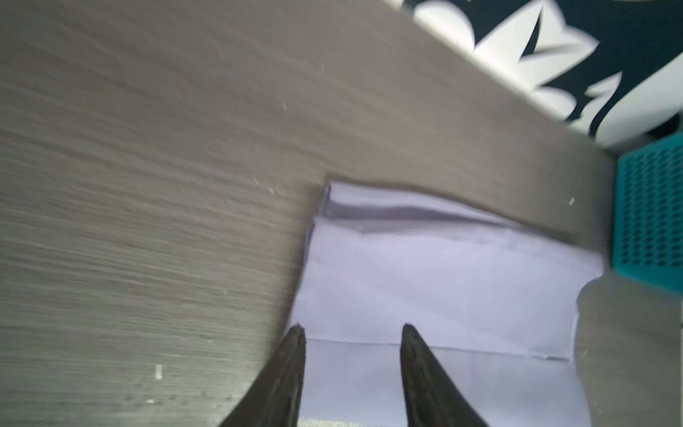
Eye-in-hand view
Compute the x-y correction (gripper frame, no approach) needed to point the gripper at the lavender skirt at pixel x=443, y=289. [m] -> Go 0.104 m right and 0.105 m down.
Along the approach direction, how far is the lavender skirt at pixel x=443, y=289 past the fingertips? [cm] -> 13.1 cm.
